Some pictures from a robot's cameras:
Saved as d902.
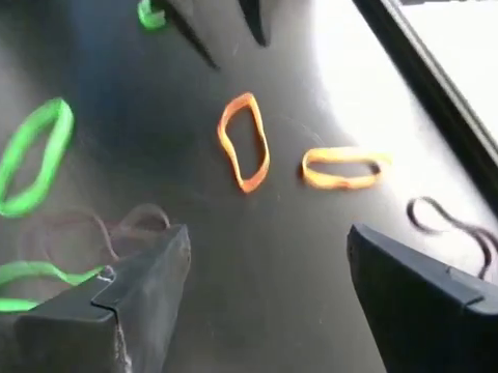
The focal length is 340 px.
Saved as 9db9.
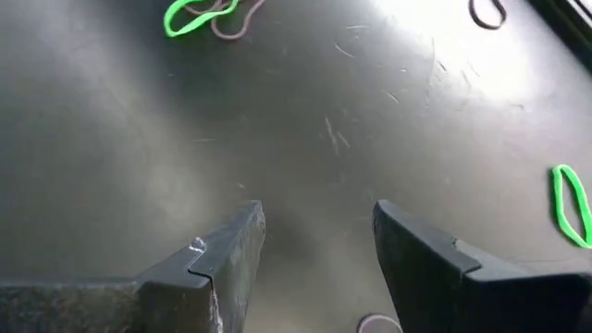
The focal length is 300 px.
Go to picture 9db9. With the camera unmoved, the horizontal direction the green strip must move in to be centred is left.
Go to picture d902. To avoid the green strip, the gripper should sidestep right.
